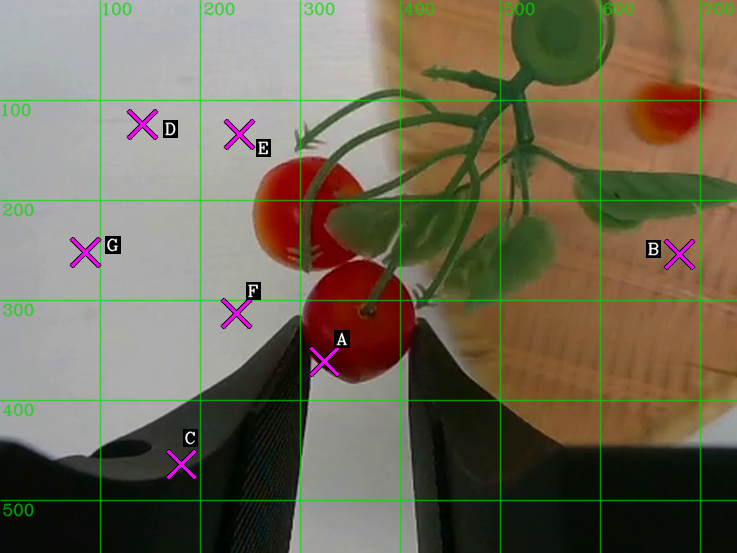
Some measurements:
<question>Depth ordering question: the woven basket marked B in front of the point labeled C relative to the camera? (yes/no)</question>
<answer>No</answer>
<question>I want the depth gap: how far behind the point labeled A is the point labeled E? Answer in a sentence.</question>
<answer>The point labeled E is farther from the camera than the point labeled A by 11.7 centimetres.</answer>
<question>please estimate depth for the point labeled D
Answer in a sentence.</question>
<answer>The point labeled D lies at roughly 26.0 centimetres from the camera.</answer>
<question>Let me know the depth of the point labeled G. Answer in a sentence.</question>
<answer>In camera coordinates, the point labeled G has a depth of 28.4 centimetres.</answer>
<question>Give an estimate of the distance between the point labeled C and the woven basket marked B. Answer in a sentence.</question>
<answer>The point labeled C and the woven basket marked B sit about 21.4 centimetres from each other.</answer>
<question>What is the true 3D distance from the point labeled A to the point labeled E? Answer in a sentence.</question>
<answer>The real-world distance between the point labeled A and the point labeled E is approximately 14.5 centimetres.</answer>
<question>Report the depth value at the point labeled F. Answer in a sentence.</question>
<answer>The distance between the lens and the point labeled F is 28.5 centimetres.</answer>
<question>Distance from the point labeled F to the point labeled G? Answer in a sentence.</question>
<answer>The point labeled G and the point labeled F are 7.2 centimetres apart.</answer>
